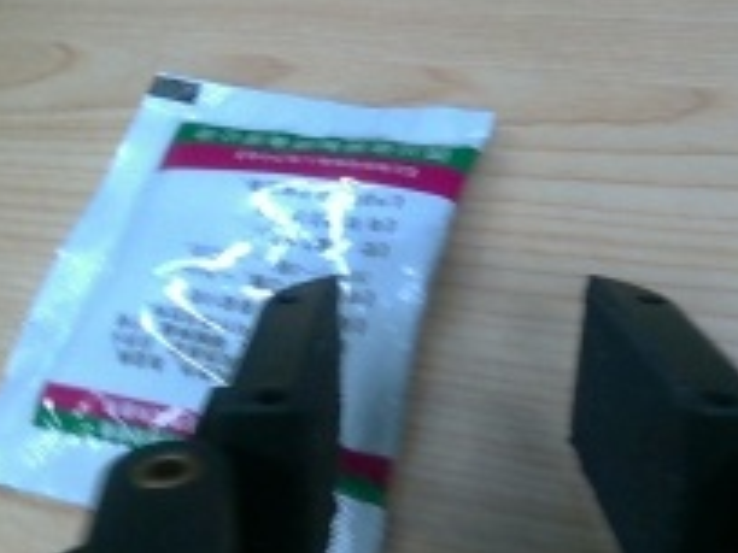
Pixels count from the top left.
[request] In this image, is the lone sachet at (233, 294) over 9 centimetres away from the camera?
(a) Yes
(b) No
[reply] a
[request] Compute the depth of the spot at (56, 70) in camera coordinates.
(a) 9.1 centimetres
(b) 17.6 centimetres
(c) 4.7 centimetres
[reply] b
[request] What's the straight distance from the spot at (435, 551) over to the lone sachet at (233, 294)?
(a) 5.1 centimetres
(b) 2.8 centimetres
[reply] a
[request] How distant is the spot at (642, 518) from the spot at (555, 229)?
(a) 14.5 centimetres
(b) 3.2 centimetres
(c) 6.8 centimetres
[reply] c
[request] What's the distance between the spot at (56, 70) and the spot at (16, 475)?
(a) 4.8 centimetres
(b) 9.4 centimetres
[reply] b
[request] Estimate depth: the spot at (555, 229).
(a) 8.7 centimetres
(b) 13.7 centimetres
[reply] b
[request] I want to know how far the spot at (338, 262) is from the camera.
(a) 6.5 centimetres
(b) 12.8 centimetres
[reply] b
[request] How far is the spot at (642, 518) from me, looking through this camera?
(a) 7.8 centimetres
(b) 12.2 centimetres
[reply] a
